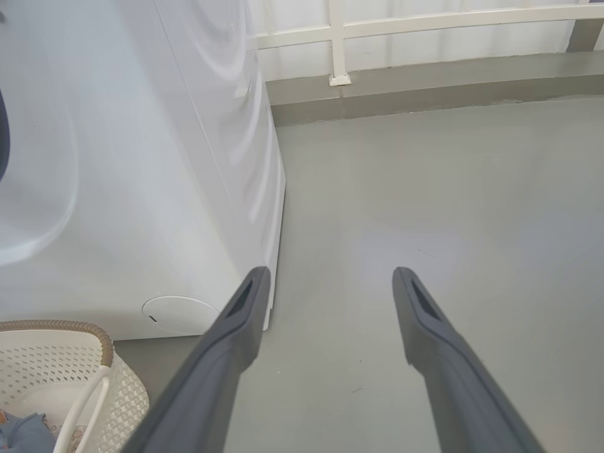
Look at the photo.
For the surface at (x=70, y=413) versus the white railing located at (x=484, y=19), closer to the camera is the surface at (x=70, y=413).
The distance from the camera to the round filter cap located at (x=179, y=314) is 419mm.
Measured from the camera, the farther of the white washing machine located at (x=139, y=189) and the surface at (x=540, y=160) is the surface at (x=540, y=160).
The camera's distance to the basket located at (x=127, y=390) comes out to 354mm.
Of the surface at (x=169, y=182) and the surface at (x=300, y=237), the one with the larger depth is the surface at (x=300, y=237).
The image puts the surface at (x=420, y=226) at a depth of 572mm.
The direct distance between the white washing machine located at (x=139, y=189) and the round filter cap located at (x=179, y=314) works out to 212mm.
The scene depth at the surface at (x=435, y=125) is 815mm.
